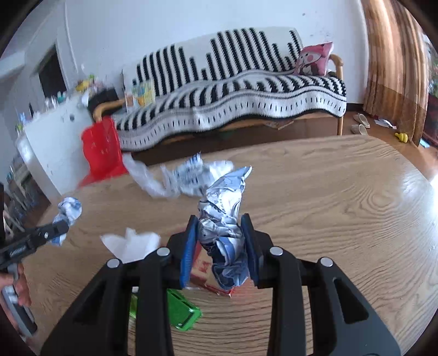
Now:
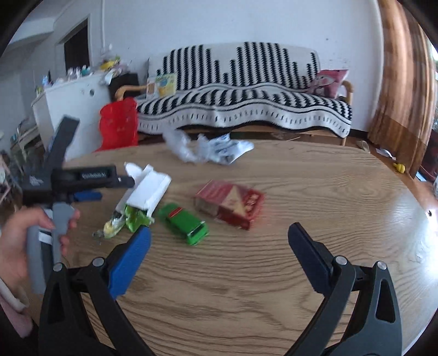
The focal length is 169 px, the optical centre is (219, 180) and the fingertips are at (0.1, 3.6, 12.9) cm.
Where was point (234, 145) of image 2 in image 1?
[205, 172]
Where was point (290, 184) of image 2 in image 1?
[288, 214]
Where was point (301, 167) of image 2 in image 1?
[299, 182]
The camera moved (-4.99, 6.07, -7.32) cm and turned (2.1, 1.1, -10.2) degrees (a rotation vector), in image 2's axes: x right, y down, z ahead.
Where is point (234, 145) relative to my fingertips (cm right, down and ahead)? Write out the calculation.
Same point in image 1: (205, 172)
Lens distortion: small
Corrected for the turn = (205, 172) rotated by (-2.1, -1.1, 10.2) degrees = (203, 176)
Parallax in x = 203 − 234 = -31 px
Pixels from centre = 203 − 219 = -16 px
Depth = (focal length × move right − pixels from centre × move ahead) / parallax = (169 × (-4.99) − (-16) × (-7.32)) / (-31) = (-843.31 − 117.12) / (-31) = -960.43 / (-31) = 31.0 cm
Right of the camera = (x − centre x) × depth / focal length = (234 − 219) × 31.0 / 169 = 2.8 cm
Down from the camera = (y − centre y) × depth / focal length = (145 − 180) × 31.0 / 169 = -6.4 cm
Offset = (right, down, depth) − fingertips = (2.8, -6.4, 31.0) − (0.1, 3.6, 12.9) = (2.7, -10.0, 18.1) cm
Is that point where the fingertips would close? no
